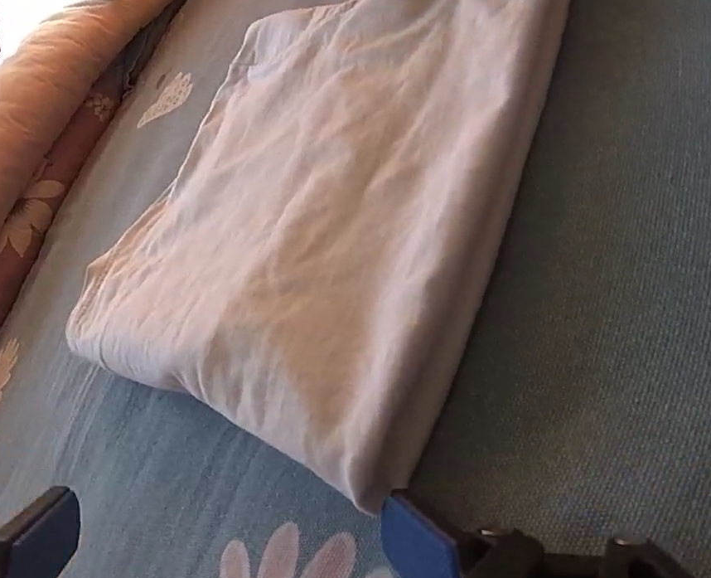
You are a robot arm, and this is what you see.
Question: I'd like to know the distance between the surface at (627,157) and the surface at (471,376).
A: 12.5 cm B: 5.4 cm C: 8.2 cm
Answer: C

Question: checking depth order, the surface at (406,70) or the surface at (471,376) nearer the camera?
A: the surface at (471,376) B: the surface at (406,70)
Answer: A

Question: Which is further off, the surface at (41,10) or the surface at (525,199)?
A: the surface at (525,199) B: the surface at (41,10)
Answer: B

